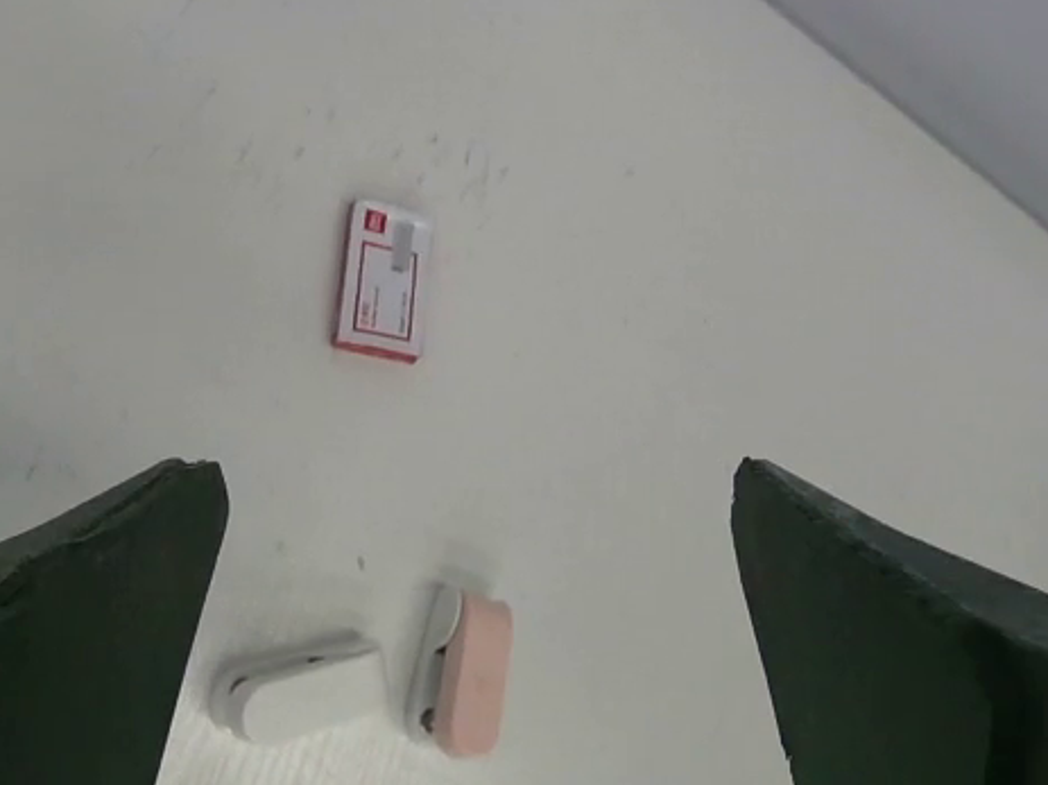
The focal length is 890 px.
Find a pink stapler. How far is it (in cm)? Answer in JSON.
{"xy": [460, 677], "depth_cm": 35.0}
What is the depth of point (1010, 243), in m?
0.632
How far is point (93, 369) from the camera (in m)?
0.344
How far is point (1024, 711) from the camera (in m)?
0.066
